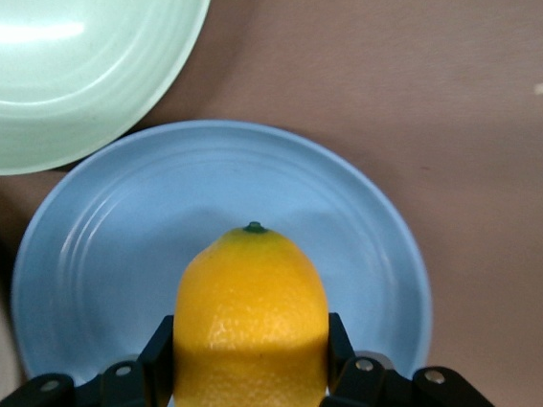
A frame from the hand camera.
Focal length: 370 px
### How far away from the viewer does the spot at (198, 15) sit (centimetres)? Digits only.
13.7

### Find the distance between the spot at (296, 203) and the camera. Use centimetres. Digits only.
17.2

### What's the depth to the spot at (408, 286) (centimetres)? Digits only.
17.3

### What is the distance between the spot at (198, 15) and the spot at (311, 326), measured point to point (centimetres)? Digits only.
12.0

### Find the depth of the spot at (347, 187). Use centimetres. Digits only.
16.3

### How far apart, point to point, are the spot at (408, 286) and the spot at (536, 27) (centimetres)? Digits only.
13.2

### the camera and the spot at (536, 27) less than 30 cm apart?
yes

